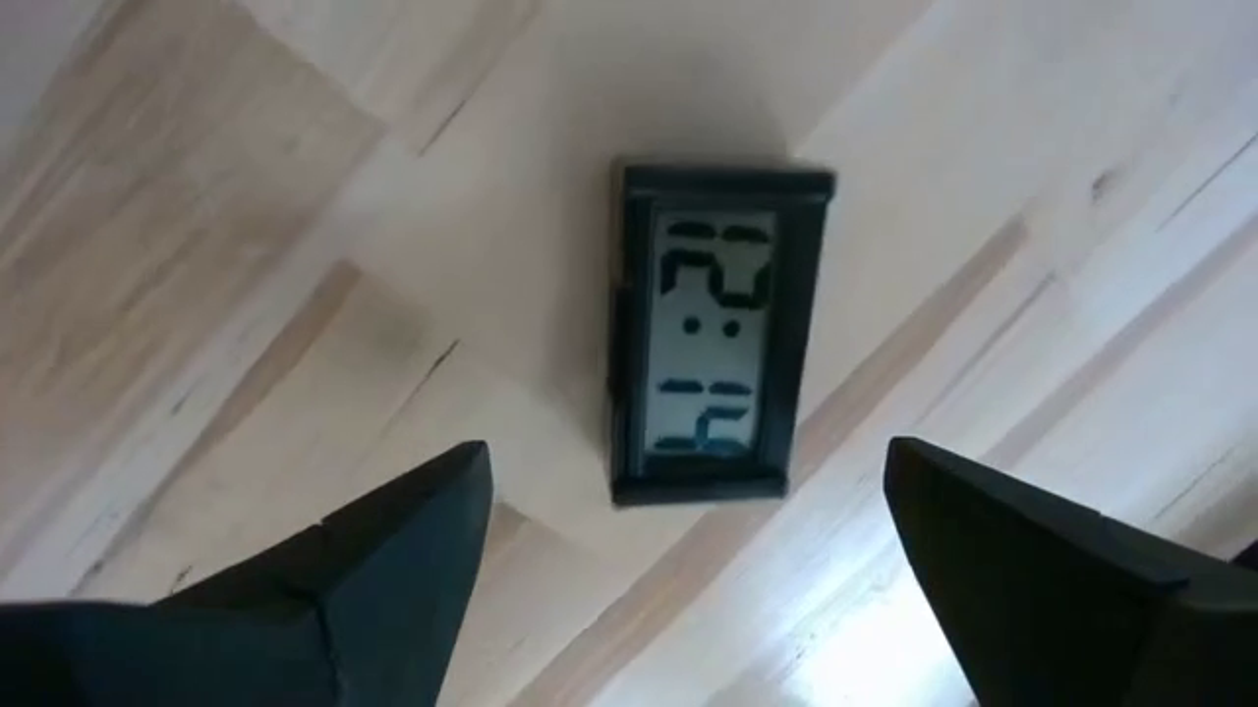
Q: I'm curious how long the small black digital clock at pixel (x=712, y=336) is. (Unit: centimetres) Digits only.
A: 5.9
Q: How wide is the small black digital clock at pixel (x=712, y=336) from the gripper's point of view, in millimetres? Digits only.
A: 34
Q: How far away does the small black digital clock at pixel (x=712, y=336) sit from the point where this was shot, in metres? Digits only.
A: 0.110
